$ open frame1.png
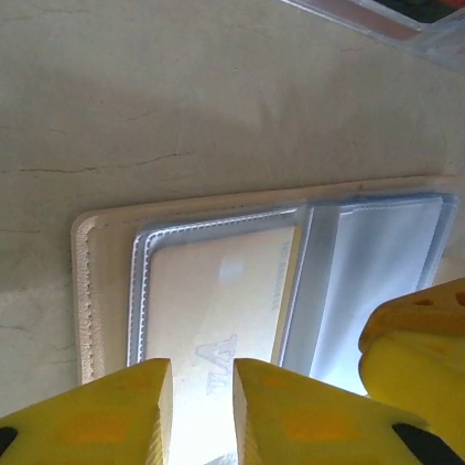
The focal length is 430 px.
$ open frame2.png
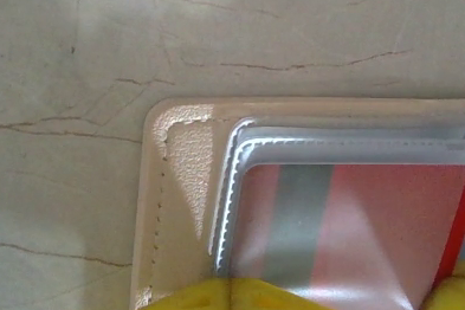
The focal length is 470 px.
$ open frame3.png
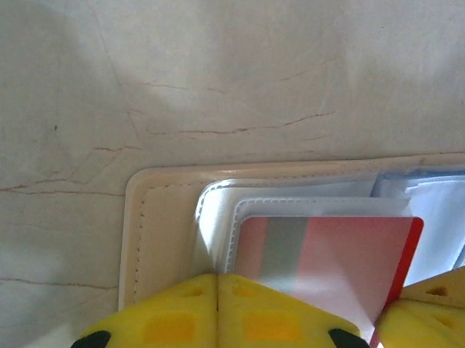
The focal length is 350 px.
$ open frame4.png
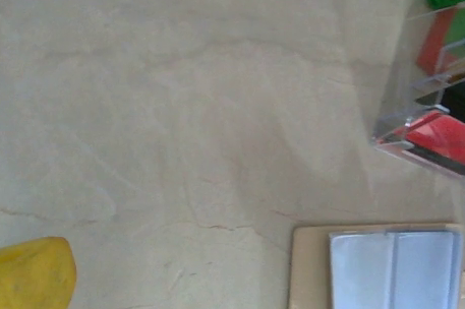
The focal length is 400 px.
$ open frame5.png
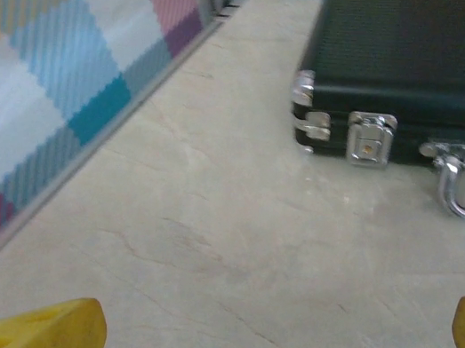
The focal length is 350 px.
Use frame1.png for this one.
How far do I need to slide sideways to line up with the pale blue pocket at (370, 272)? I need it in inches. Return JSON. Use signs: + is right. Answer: {"right_in": 3}
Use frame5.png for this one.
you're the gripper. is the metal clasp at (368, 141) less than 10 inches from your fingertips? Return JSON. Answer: {"value": true}
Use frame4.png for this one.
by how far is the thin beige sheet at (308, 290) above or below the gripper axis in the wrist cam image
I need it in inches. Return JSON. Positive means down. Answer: {"down_in": 6}
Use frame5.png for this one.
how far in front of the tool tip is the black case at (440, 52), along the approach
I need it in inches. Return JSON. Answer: {"value_in": 6}
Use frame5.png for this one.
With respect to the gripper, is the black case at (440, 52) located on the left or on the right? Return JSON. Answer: {"value": "right"}
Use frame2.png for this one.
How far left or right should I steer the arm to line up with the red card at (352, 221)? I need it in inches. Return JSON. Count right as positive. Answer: {"right_in": 1}
